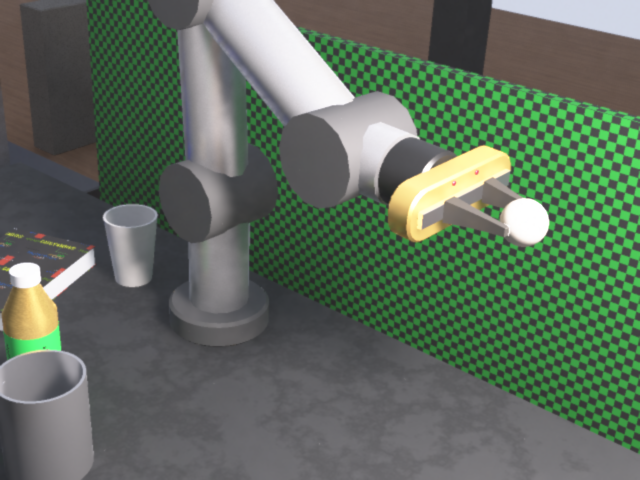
Work out which of the book located at (50,258) and the ball located at (525,222) is closer to the camera.
a) the book b) the ball
Answer: b
How much distance separates the camera from the cup located at (131,242)?
a) 2.361 m b) 0.643 m c) 0.335 m d) 1.232 m
Answer: d
I'd like the distance from the camera to the spot at pixel (69,200).
a) 1.505 m b) 0.875 m
Answer: a
Based on this photo, what's the distance between the book located at (50,258) and the cup located at (131,242)?
a) 0.128 m b) 0.083 m
Answer: a
Please verify whether the lens is less than 0.4 m from the spot at pixel (319,110).
a) No b) Yes
Answer: a
If I'm looking through this camera, how far away is the spot at pixel (239,320)?
a) 1.145 m b) 2.641 m c) 1.739 m d) 0.754 m
Answer: a
How far is the spot at pixel (566,152) to the ball located at (525,222)?
a) 0.704 m b) 0.373 m
Answer: b
Work out how far the spot at pixel (518,223) is from the camera's viewpoint.
a) 0.803 m b) 1.610 m
Answer: a
